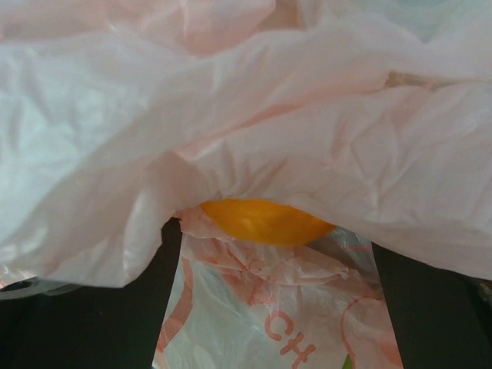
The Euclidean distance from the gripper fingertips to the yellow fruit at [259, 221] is 2.1 cm.
